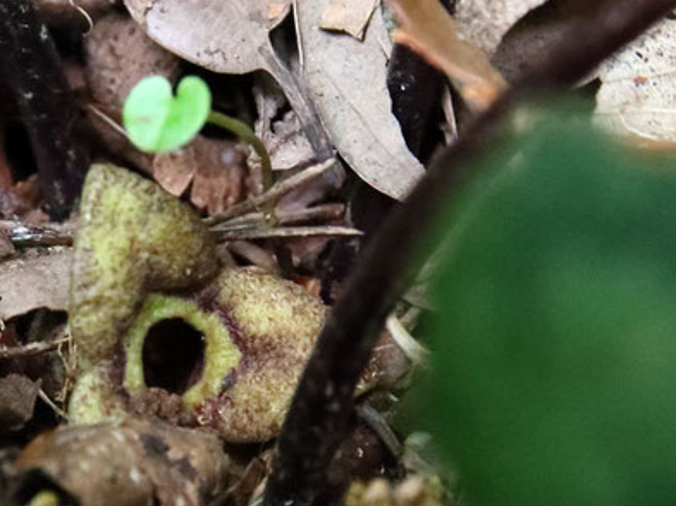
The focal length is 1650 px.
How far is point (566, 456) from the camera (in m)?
0.142
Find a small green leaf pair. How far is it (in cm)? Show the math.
Position in the image: (165, 112)
Endpoints: (126, 129), (208, 93)
Apparent span = √((208 − 126)² + (129 − 93)²) = 90 px
Physical span ≈ 1.1 cm
Distance from the camera = focal length × physical span / apparent span = 1650 × 1.1 / 90 = 20.2 cm
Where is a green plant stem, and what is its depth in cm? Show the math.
Position in the image: (250, 140)
Endpoints: (215, 111), (272, 185)
Apparent span = √((272 − 215)² + (185 − 111)²) = 93 px
Physical span ≈ 1.2 cm
Distance from the camera = focal length × physical span / apparent span = 1650 × 1.2 / 93 = 21.3 cm
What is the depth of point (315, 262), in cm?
24.0
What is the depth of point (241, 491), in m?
0.208
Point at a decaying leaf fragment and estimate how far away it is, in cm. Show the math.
Position in the image: (131, 468)
Endpoints: (19, 458), (226, 477)
Apparent span = √((226 − 19)² + (477 − 458)²) = 208 px
Physical span ≈ 2.4 cm
Distance from the camera = focal length × physical span / apparent span = 1650 × 2.4 / 208 = 19.0 cm
